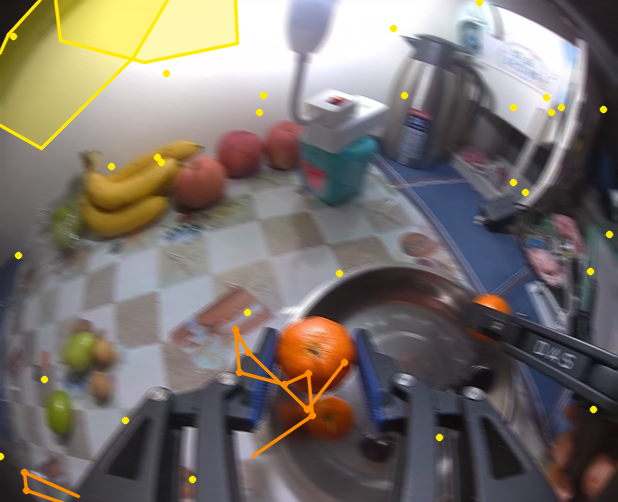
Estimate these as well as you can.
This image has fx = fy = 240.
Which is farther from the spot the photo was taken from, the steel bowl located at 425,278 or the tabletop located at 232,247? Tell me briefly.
I think the tabletop.

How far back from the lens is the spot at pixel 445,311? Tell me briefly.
About 22.7cm.

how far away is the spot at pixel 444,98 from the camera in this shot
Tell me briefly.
Somewhere near 28.8cm.

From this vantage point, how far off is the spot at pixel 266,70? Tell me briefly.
The depth is 28.7cm.

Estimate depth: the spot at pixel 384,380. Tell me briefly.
About 7.5cm.

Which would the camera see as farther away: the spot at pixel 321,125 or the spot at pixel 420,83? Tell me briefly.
The spot at pixel 420,83, I'd say.

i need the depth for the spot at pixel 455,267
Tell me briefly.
The camera is 27.2cm from the spot at pixel 455,267.

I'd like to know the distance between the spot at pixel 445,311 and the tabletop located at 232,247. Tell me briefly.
It's about 25.0cm.

